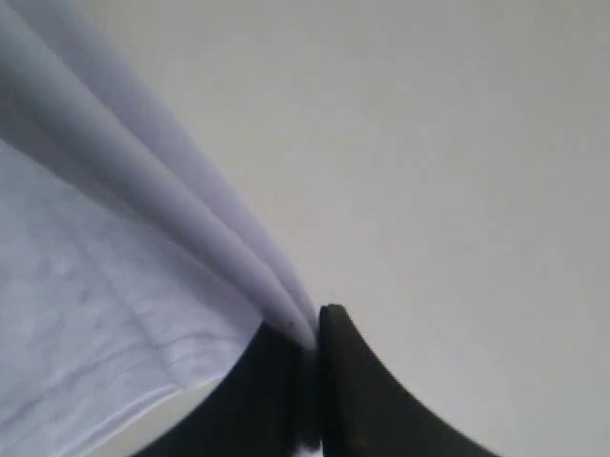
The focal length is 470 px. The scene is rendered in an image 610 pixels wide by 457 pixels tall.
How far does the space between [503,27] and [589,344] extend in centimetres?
25.7

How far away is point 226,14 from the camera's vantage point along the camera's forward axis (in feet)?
0.753

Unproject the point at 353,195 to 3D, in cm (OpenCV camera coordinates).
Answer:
(2.8, -0.9, 27.0)

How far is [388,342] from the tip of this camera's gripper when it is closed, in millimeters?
183

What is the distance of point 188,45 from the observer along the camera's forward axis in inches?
8.78

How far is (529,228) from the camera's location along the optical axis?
13.30 inches

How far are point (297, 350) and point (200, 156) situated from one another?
154 mm

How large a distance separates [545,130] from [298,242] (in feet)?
0.670

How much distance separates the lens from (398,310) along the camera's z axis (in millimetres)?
292

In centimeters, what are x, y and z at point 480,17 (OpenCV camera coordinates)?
(11.2, -12.3, 30.0)

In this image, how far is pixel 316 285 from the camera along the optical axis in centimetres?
26.4

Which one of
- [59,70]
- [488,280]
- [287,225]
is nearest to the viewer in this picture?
[59,70]

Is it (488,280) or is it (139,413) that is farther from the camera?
(488,280)

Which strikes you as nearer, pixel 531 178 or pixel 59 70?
pixel 59 70

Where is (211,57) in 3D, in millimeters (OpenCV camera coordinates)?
(-45, -74, 228)

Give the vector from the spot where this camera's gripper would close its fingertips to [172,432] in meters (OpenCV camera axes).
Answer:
(-0.020, -0.003, -0.054)

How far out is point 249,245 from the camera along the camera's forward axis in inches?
9.65

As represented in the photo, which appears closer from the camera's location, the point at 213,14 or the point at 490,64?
the point at 213,14

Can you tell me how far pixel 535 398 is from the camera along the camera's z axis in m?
0.356

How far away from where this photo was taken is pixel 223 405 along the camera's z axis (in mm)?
74

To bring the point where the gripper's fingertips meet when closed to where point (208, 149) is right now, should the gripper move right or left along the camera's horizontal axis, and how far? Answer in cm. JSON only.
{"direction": "left", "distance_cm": 4.9}

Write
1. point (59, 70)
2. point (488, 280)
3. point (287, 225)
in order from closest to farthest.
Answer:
point (59, 70) → point (287, 225) → point (488, 280)

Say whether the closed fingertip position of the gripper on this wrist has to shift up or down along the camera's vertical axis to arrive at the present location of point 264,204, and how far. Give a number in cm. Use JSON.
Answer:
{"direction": "up", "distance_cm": 3.7}

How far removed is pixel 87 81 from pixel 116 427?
15.9cm

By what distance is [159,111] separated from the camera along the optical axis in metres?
0.219

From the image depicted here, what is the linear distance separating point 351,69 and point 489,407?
253 millimetres

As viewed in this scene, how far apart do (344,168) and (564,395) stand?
0.886 ft
